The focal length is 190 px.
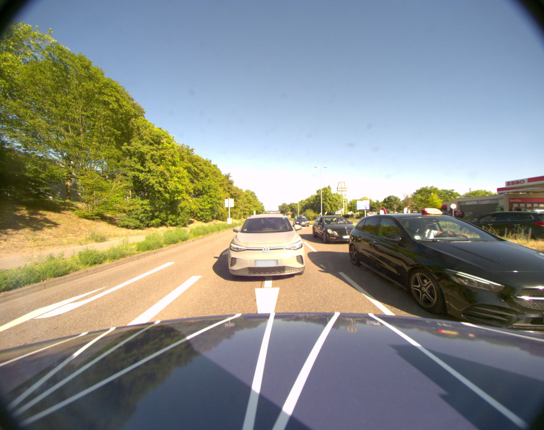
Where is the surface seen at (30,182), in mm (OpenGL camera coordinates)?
(-12949, 1871, -10216)

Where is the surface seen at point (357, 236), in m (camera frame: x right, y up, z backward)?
(2.45, -0.55, -5.54)

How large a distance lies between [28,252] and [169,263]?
597 cm

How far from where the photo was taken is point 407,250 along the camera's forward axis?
344 cm

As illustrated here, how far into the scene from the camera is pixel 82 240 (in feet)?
34.1

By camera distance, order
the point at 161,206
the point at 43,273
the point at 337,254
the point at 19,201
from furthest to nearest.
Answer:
1. the point at 161,206
2. the point at 19,201
3. the point at 337,254
4. the point at 43,273

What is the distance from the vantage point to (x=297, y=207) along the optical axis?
222ft

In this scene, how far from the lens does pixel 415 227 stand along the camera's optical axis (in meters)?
3.94

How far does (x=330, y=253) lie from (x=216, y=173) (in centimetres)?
2928

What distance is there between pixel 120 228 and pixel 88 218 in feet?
6.21

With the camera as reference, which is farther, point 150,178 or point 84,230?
point 150,178

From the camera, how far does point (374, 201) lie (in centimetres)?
6429

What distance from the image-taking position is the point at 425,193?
63904 millimetres

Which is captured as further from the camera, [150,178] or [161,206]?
[161,206]

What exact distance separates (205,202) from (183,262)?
888 inches

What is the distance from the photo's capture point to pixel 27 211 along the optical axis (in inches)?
427

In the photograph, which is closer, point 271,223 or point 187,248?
point 271,223

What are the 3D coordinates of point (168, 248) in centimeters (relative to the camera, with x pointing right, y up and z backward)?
(-546, -164, -998)

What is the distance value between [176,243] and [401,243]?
10547 mm

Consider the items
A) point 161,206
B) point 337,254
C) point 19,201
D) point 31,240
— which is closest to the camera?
point 337,254

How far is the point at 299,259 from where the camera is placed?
170 inches

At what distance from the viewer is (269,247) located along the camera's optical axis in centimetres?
437

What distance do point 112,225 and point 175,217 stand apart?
5.70m
